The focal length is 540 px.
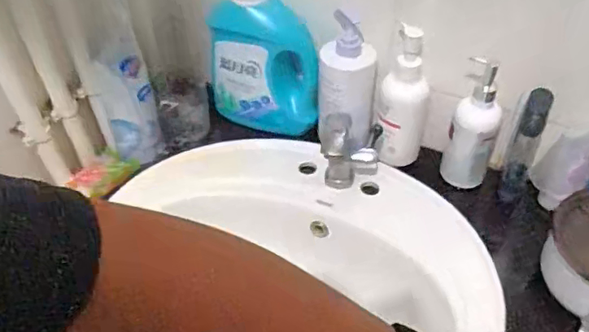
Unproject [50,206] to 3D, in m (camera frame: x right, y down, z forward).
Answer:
(-0.118, 0.020, 0.272)

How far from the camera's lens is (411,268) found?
0.72 metres

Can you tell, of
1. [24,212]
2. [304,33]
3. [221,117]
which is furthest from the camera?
[221,117]

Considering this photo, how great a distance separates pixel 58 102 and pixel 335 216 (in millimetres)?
418

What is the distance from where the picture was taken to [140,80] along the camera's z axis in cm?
79.5

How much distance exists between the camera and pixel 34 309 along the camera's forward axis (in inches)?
11.74

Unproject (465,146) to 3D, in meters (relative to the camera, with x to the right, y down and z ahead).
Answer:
(0.239, -0.027, 0.735)

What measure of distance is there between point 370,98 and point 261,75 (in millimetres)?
168

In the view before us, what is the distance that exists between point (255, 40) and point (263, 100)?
9.7 centimetres

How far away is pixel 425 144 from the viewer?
858 mm

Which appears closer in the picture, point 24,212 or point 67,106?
point 24,212

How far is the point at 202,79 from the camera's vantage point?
845 mm

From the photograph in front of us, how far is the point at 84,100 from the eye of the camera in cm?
80.0

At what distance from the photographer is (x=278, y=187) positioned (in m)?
0.81

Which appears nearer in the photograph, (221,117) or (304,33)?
(304,33)

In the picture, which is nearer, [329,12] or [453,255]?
[453,255]

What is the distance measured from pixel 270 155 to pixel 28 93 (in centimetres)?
33.7

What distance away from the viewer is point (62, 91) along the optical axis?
77.9cm

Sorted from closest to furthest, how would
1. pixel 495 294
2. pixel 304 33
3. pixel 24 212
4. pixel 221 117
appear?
pixel 24 212 < pixel 495 294 < pixel 304 33 < pixel 221 117

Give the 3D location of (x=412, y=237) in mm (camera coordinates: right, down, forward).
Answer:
(163, 98, 731)

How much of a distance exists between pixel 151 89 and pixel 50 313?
55.0 centimetres

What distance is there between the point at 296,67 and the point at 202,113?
0.17 m

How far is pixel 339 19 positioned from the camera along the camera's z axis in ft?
2.59
